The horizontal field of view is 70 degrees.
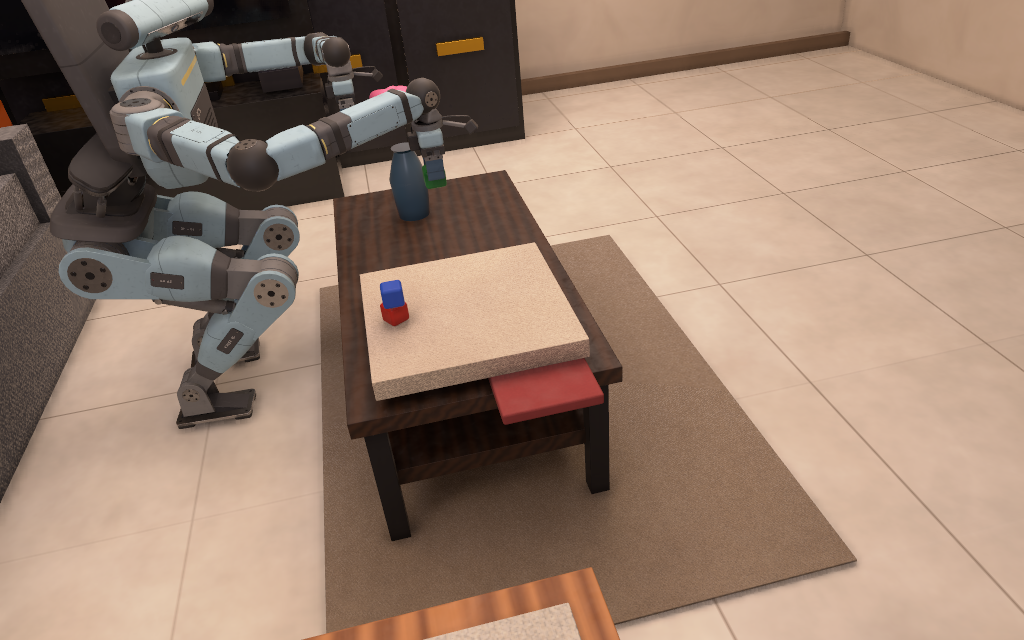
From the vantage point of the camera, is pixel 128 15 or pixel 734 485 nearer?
pixel 128 15

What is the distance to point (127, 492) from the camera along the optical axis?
205.7cm

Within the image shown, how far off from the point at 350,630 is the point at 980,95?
4.574 metres

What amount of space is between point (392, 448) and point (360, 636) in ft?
3.342

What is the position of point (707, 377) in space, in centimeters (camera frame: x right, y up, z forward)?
(59.8, -17.6, 224.5)

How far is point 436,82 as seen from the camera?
3.808m

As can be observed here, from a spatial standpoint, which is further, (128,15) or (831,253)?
(831,253)

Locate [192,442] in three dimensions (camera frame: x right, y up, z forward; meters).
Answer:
(-0.962, -0.369, 2.210)

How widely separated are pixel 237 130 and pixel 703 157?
223.8 cm

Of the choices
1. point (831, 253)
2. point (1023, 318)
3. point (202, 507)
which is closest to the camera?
point (202, 507)

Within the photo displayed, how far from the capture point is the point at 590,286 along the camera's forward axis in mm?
2734

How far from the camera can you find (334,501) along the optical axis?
1949 millimetres

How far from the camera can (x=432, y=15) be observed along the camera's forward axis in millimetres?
3629

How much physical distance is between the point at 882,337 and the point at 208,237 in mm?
2151

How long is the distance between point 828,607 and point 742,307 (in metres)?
1.182

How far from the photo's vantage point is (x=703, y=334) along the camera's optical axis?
244.8 cm

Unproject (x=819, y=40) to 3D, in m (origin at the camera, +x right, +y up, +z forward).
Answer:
(2.101, 1.910, 5.011)

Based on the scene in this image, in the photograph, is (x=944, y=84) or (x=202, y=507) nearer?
(x=202, y=507)

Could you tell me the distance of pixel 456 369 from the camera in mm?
1577

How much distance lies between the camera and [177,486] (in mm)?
2060

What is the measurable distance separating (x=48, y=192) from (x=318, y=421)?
1.475 m

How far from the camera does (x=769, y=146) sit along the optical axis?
12.215 ft

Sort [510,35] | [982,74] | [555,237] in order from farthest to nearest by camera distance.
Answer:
[982,74] > [510,35] > [555,237]
